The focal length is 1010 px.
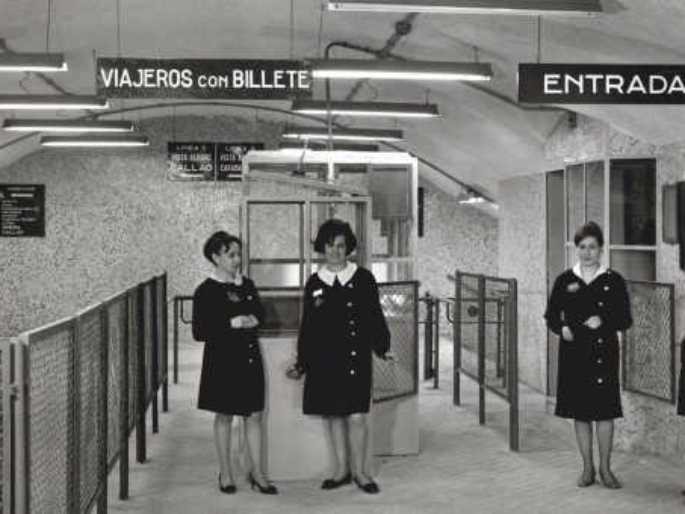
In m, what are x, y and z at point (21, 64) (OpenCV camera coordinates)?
(-2.24, -1.35, 7.19)

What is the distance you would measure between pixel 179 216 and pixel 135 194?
791 mm

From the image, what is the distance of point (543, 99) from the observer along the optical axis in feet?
19.4

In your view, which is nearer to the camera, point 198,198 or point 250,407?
point 250,407

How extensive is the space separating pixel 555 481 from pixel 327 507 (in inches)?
63.5

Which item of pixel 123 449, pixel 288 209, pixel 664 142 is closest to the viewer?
pixel 123 449

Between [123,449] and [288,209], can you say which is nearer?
[123,449]

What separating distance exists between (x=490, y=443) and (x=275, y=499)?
2.30 metres

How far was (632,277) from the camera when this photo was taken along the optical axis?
25.6 feet

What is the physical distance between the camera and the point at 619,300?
6138 mm

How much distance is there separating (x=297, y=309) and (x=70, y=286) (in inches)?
403

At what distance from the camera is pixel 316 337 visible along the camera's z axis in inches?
245

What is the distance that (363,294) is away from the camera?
6.19 meters

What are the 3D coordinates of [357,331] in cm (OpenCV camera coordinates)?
(9, 46, 619)

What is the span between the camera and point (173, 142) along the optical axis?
16.4m

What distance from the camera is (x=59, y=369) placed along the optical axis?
3801 millimetres

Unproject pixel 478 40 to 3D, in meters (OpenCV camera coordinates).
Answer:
(1.14, -1.82, 8.41)

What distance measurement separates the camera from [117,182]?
1655cm

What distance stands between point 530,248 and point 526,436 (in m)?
3.15

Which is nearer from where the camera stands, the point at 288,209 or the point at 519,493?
the point at 519,493

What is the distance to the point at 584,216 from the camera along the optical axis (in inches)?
327

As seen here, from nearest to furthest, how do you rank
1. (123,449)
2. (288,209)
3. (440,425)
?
(123,449)
(440,425)
(288,209)

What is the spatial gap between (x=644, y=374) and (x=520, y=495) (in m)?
1.68
